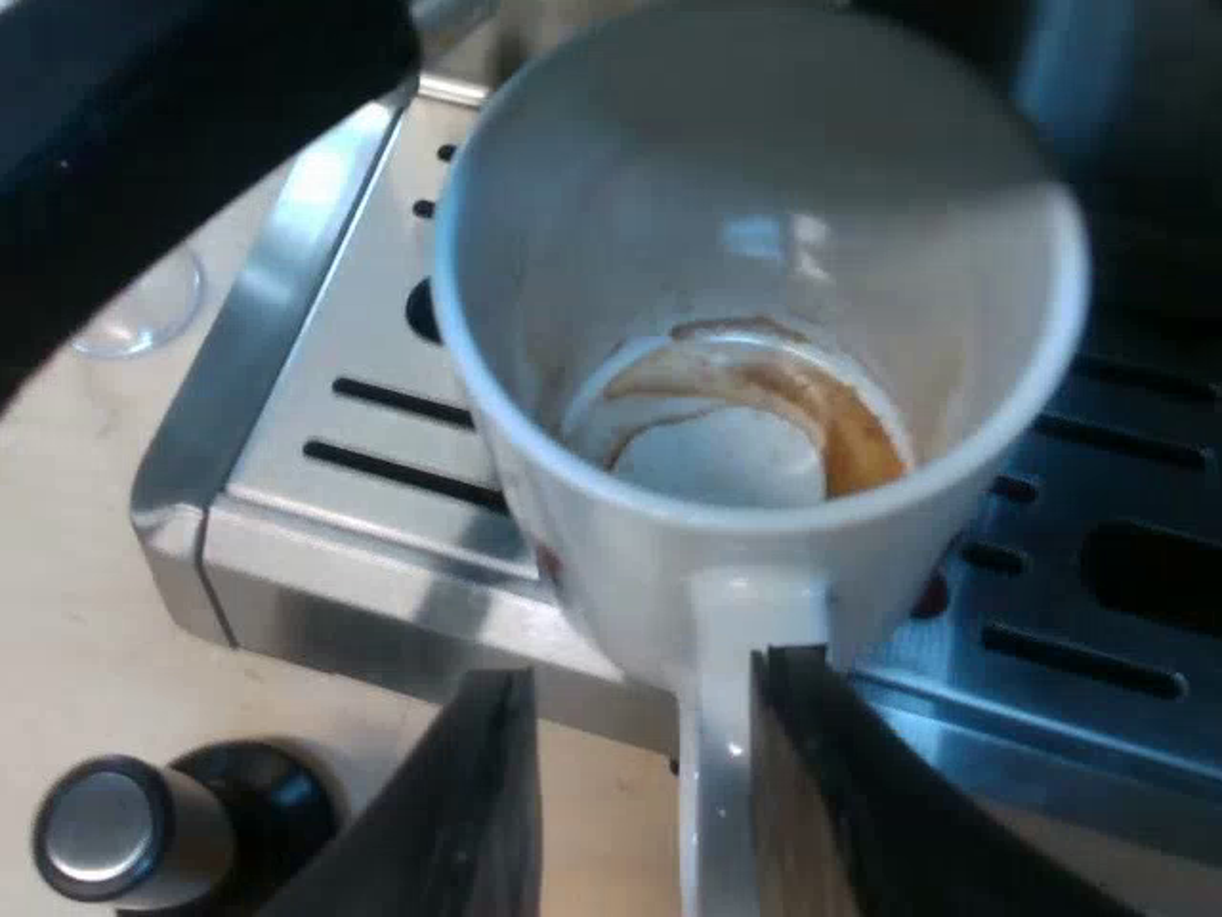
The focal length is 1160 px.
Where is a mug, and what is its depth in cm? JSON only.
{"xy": [778, 176], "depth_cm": 18.2}
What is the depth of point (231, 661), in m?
0.281
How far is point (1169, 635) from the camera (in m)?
0.219
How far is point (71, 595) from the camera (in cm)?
29.0
